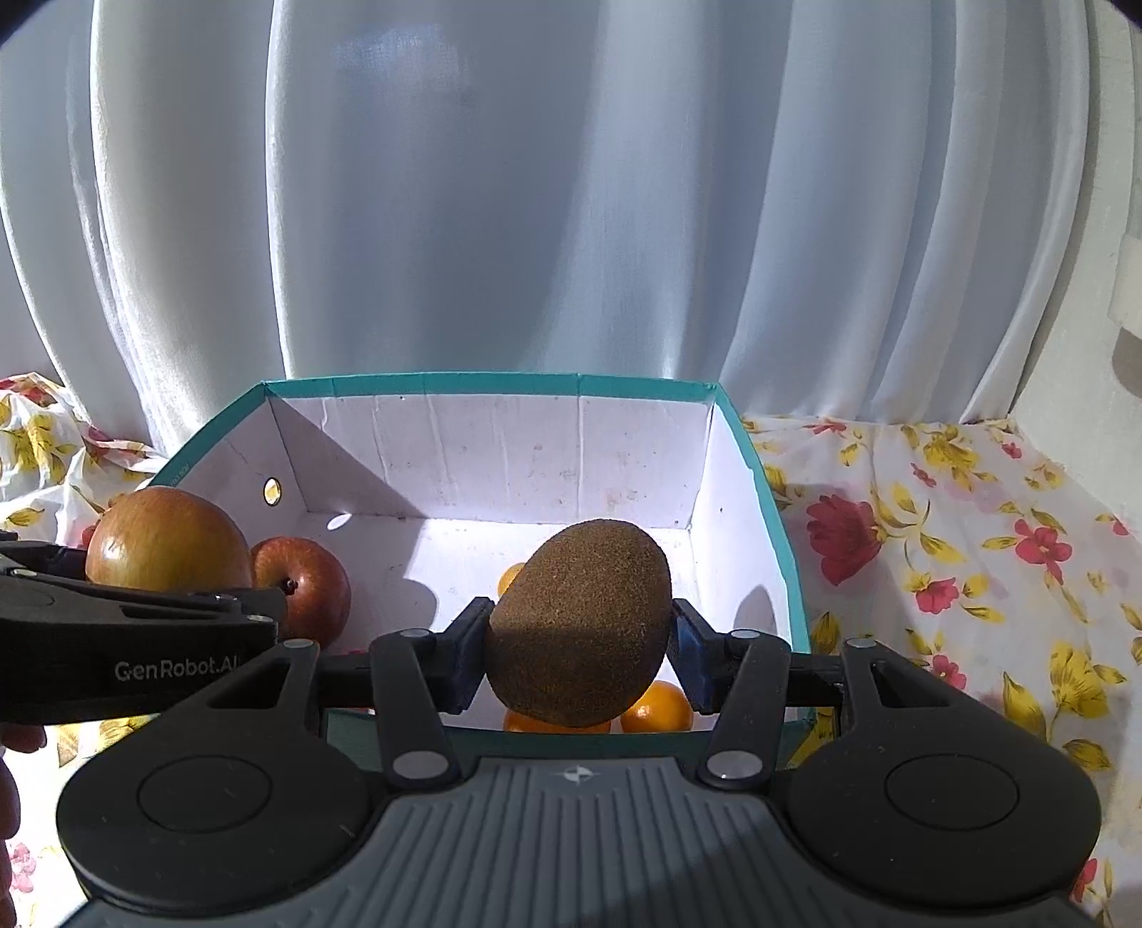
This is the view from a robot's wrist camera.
Does the brown kiwi fit in 100 millimetres of space side to side?
(1) No
(2) Yes

2

Is it the floral cloth or the brown kiwi that's farther from the camera?
(1) the brown kiwi
(2) the floral cloth

2

The box and the held apple: which one is nearer to the camera?
(1) the box
(2) the held apple

2

